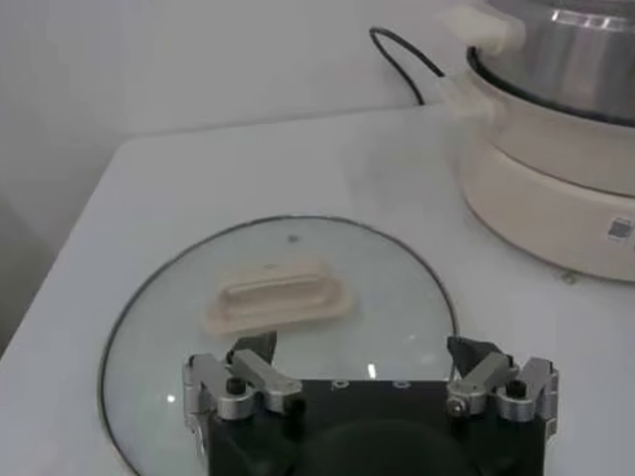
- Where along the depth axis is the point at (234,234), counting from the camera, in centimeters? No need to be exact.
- 44 cm
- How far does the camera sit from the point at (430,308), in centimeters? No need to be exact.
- 35 cm
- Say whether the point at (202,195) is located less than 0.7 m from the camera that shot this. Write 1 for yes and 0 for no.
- 1
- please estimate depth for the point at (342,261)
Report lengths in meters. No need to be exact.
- 0.40 m
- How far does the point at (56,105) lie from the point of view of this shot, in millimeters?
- 590 mm
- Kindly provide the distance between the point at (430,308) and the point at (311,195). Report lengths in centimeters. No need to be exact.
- 21 cm
